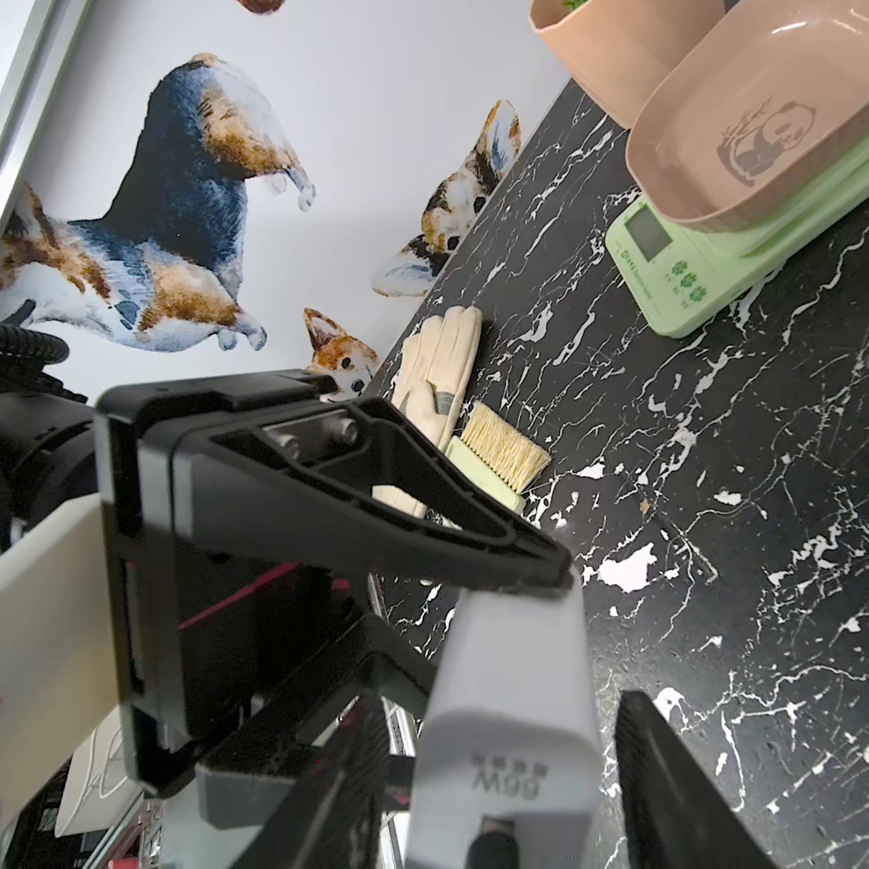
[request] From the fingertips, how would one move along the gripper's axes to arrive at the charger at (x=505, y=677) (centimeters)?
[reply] left by 0.0; up by 2.1; back by 0.8
